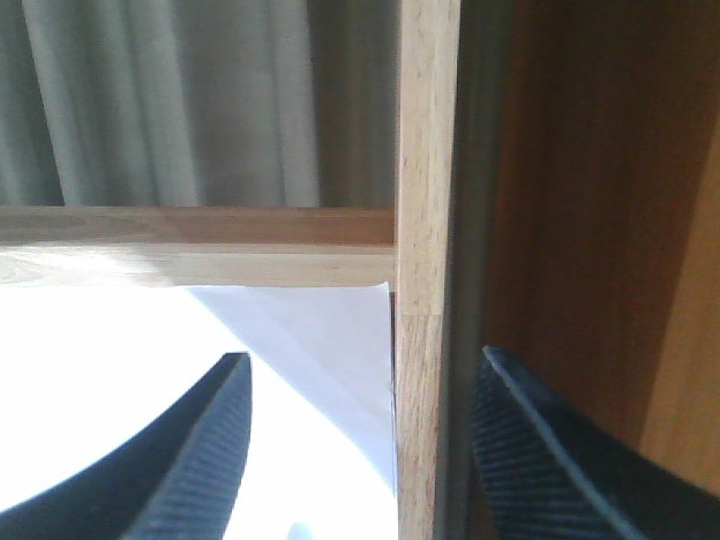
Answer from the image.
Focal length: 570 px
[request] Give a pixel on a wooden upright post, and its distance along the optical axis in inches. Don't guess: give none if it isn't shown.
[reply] <426, 222>, 7.1in
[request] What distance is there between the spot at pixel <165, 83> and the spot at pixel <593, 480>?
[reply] 22.6in
